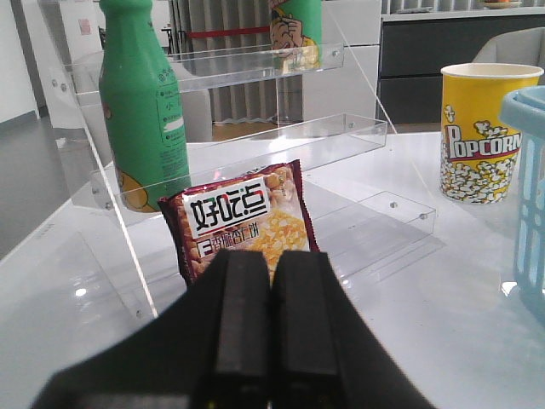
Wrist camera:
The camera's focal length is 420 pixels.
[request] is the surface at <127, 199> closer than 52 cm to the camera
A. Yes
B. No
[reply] A
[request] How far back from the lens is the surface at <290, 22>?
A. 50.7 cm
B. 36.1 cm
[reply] A
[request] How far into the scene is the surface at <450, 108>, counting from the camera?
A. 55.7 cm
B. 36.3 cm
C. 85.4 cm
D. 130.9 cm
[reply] A
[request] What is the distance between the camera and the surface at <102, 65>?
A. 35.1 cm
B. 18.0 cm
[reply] A
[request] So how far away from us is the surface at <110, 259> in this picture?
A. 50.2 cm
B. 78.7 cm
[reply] A
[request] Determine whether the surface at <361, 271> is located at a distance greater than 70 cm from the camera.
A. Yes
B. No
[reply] B
